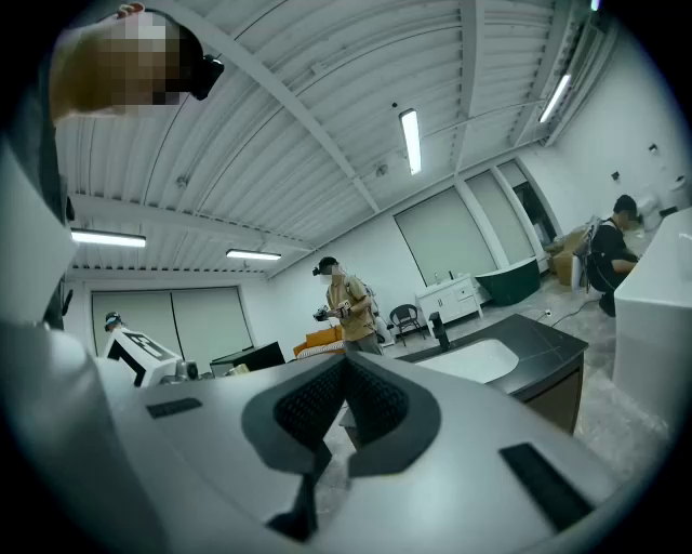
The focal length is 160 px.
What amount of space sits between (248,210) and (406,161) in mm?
2568

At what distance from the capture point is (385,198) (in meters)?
3.162

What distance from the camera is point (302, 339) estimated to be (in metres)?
4.186

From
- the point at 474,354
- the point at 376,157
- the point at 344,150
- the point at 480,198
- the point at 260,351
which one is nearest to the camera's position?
the point at 474,354

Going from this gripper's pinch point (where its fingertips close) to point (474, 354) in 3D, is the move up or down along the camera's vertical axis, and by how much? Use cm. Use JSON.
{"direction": "down", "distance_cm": 27.2}

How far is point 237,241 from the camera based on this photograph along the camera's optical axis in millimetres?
2685

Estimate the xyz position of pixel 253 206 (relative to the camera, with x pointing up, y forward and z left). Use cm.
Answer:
(97.9, 205.5, 133.9)

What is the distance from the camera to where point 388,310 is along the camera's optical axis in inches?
131.65

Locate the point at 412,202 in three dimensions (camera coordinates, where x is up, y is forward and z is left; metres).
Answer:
(1.543, 3.221, -1.406)

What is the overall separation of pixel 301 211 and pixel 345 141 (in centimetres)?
138.4

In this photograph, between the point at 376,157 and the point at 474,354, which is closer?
the point at 474,354

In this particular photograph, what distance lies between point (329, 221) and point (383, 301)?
203.9 cm

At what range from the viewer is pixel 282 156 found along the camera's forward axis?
151.8cm

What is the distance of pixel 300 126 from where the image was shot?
49.05 inches

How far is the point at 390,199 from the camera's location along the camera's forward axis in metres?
3.133

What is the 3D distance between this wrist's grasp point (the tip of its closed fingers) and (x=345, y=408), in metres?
0.617

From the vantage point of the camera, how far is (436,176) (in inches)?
107.95

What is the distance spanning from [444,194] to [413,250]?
1444mm

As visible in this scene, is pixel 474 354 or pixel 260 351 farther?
pixel 260 351

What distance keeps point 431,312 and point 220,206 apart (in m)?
3.614

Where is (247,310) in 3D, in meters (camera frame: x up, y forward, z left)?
(-0.917, 3.788, 2.580)

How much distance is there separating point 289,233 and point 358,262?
63.18 inches

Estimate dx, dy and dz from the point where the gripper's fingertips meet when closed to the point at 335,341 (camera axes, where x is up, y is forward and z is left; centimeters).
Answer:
(-150.9, 354.4, 26.0)

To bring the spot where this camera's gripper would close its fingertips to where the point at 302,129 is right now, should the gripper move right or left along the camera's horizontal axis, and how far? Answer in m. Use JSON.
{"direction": "left", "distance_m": 0.443}

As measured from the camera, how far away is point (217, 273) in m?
3.409

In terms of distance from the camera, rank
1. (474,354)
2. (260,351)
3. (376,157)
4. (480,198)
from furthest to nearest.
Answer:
(480,198) > (376,157) > (260,351) > (474,354)

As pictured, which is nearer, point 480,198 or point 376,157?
point 376,157
